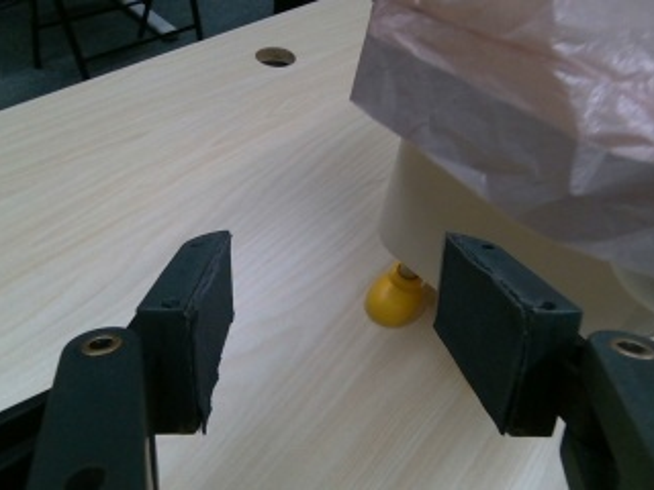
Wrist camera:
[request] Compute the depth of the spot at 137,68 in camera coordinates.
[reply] Estimated at 0.486 metres.
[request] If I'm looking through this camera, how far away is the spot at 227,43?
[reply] The spot at 227,43 sits about 0.550 metres away.
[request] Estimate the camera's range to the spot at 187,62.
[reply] About 0.508 metres from the camera.
